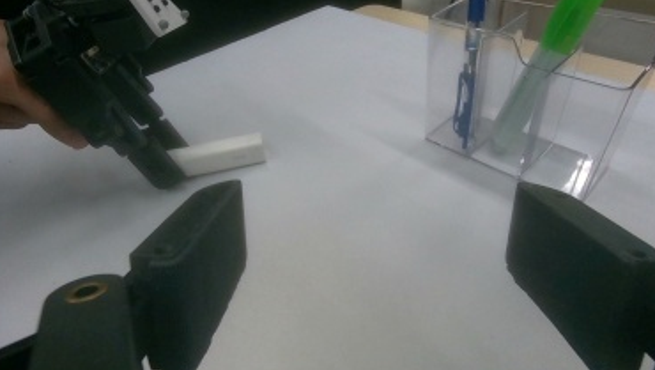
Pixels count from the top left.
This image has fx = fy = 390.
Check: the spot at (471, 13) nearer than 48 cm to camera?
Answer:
yes
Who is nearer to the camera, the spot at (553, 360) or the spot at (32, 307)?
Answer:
Should be the spot at (553, 360).
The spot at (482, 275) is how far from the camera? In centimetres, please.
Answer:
Its depth is about 22.0 cm.
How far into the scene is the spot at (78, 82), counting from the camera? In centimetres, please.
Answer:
Maybe 23.5 cm.
